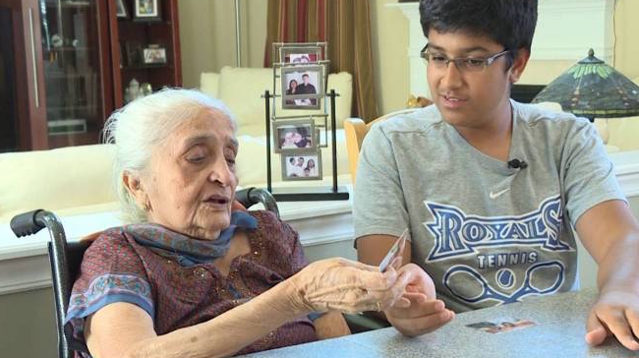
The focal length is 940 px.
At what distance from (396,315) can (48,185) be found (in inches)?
60.8

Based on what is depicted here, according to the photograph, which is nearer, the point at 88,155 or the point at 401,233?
the point at 401,233

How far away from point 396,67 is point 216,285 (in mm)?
5067

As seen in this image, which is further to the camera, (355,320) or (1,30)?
(1,30)

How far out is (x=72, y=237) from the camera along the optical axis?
182cm

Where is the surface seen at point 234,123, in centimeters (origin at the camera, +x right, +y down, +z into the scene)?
(-14, -9, 158)

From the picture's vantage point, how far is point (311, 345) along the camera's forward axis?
1244 mm

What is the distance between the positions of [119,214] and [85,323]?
0.98ft

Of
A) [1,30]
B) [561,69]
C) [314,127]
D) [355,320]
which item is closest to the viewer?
[355,320]

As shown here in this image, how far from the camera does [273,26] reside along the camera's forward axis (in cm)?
704

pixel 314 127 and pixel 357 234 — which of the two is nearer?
pixel 357 234

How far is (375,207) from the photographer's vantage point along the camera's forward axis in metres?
1.62

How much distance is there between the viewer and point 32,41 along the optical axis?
6.28 metres

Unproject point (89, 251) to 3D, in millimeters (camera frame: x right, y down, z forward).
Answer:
(-351, 110, 1437)

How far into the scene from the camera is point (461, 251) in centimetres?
161

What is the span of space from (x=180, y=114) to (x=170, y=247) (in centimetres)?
22

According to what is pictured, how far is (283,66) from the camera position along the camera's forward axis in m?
2.26

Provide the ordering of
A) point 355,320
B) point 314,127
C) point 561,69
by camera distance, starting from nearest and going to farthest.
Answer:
point 355,320, point 314,127, point 561,69

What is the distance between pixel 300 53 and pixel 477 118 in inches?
28.8

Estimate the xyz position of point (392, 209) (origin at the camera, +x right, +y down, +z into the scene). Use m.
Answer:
(0.13, 0.05, 1.61)

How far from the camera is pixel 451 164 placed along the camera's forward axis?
1.65 meters

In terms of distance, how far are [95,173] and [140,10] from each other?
4485mm

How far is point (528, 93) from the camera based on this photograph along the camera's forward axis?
5.25 meters
